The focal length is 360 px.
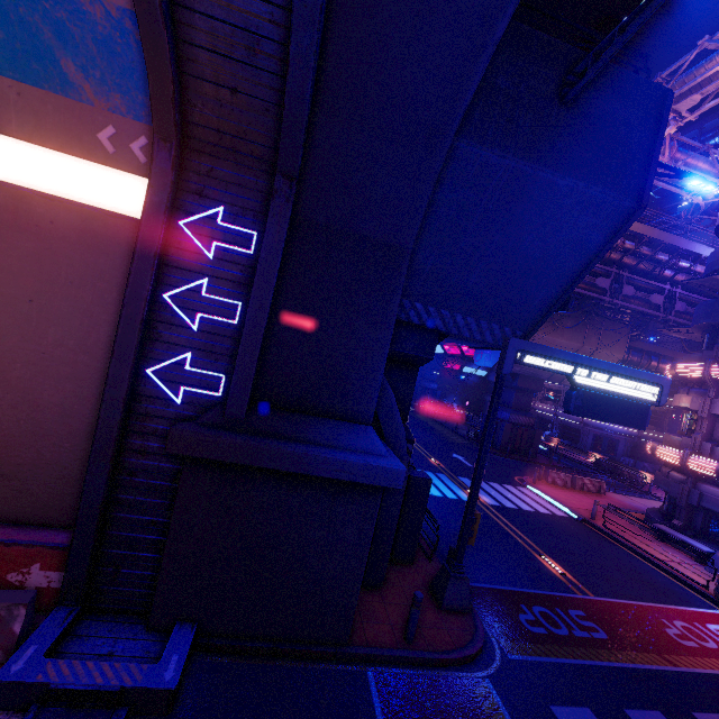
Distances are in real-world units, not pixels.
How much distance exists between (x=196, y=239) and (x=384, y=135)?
3989mm

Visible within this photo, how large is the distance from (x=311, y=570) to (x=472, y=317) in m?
7.83

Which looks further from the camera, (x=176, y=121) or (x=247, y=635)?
(x=247, y=635)

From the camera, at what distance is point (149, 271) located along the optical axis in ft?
21.4

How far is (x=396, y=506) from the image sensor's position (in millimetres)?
9414

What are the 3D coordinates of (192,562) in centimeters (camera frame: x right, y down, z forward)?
(-315, 383, 679)

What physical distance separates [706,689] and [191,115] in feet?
55.8

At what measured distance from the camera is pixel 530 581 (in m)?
12.0

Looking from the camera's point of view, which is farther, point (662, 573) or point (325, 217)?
point (662, 573)

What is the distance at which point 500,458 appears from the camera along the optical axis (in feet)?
101

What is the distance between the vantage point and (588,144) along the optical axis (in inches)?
311

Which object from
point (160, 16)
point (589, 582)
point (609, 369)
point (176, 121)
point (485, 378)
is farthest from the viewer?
point (485, 378)

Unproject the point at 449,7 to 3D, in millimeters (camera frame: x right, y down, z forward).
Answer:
(1279, -4983, 5086)

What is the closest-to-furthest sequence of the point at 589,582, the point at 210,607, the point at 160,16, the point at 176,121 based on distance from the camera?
1. the point at 160,16
2. the point at 176,121
3. the point at 210,607
4. the point at 589,582

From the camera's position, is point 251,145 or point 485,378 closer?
point 251,145

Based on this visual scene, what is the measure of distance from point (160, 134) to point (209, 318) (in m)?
3.24

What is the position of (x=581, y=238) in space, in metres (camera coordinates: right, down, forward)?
(5.44, -2.96, 8.82)

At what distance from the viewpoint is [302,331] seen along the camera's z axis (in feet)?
24.0

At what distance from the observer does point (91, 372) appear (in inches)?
280

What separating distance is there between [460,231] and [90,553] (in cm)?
1021

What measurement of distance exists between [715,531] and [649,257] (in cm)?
1872

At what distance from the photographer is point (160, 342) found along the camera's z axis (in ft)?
22.4

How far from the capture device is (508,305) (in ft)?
34.0
